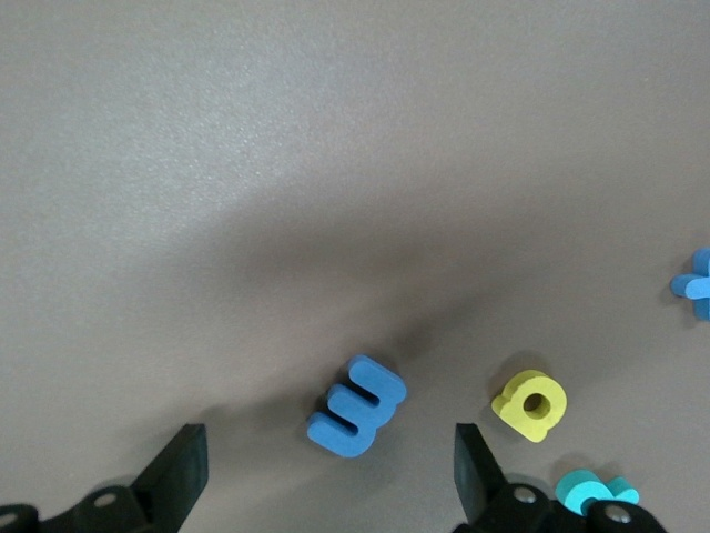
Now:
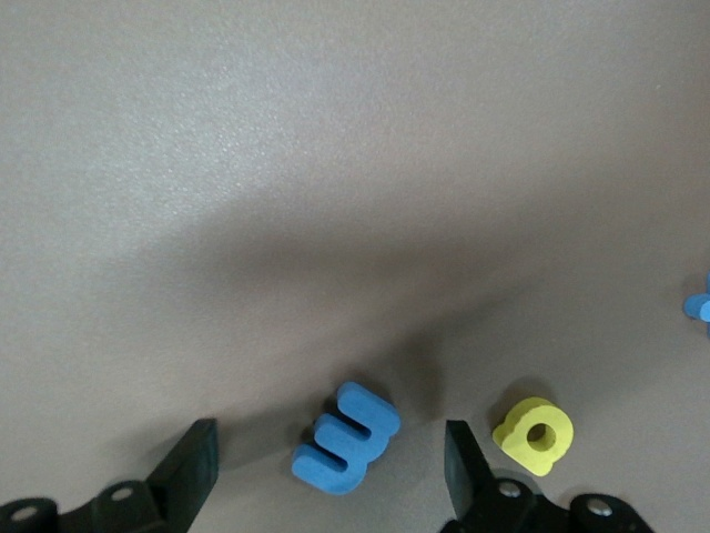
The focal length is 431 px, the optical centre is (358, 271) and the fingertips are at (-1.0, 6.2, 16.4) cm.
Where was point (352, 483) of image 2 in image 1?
[362, 447]
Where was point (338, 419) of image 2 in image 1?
[350, 388]
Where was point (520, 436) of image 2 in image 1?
[517, 405]
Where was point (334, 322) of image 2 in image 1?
[345, 301]
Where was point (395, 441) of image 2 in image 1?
[401, 409]
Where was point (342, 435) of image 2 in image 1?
[353, 403]
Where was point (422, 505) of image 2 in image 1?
[426, 470]
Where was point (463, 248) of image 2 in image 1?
[464, 232]
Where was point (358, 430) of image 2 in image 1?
[367, 398]
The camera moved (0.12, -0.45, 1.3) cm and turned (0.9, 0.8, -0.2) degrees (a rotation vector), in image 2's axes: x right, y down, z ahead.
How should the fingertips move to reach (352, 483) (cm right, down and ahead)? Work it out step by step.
Same point in image 1: (362, 447)
Lens distortion: small
Without the rotation = (362, 447) rotated by (-0.9, -0.8, 0.2) degrees = (355, 455)
Shift in y = 455 - 483 = -28 px
Pixels from centre = 455 - 271 = 184 px
Depth = (focal length * move down - pixels from centre * move ahead) / shift = (431 * (-0.45) - 184 * 1.3) / (-28) = (-193.95 - 239.2) / (-28) = -433.15 / (-28) = 15.5 cm
Right of the camera = (x - centre x) * depth / focal length = (352 - 358) * 15.5 / 431 = -0.2 cm
Down from the camera = (y - centre y) * depth / focal length = (483 - 271) * 15.5 / 431 = 7.6 cm
Offset = (right, down, depth) - fingertips = (-0.2, 7.6, 15.5) - (-1.0, 6.2, 16.4) = (0.8, 1.4, -0.9) cm
If I closed now, would that point be between the fingertips? maybe
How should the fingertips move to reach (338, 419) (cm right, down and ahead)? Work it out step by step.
Same point in image 1: (350, 388)
Lens distortion: small
Without the rotation = (350, 388) rotated by (-0.9, -0.8, 0.2) degrees = (344, 395)
Shift in y = 395 - 419 = -24 px
Pixels from centre = 395 - 271 = 124 px
Depth = (focal length * move down - pixels from centre * move ahead) / shift = (431 * (-0.45) - 124 * 1.3) / (-24) = (-193.95 - 161.2) / (-24) = -355.15 / (-24) = 14.8 cm
Right of the camera = (x - centre x) * depth / focal length = (338 - 358) * 14.8 / 431 = -0.7 cm
Down from the camera = (y - centre y) * depth / focal length = (419 - 271) * 14.8 / 431 = 5.1 cm
Offset = (right, down, depth) - fingertips = (-0.7, 5.1, 14.8) - (-1.0, 6.2, 16.4) = (0.3, -1.1, -1.6) cm
If I closed now, would that point be between the fingertips? maybe
